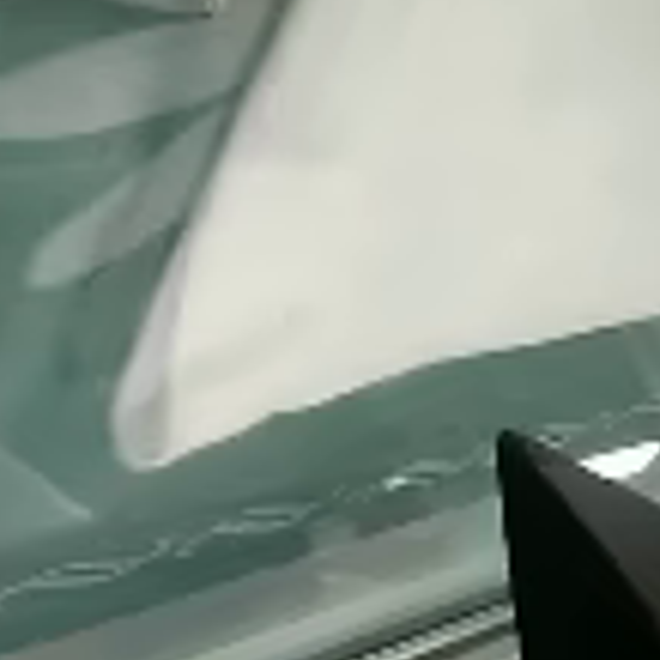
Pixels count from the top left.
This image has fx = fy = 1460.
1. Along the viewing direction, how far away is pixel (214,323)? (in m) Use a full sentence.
Measured from the camera, pixel (214,323) is 0.199m away.
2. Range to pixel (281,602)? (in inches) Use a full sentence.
Pixel (281,602) has a depth from the camera of 11.3in.
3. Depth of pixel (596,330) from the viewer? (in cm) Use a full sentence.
The z-distance from the camera to pixel (596,330) is 26.7cm.
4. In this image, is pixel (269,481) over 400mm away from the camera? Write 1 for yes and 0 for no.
0
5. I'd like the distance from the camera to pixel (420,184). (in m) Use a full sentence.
Pixel (420,184) lies at roughly 0.199m from the camera.
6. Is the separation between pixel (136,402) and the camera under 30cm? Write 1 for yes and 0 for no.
1
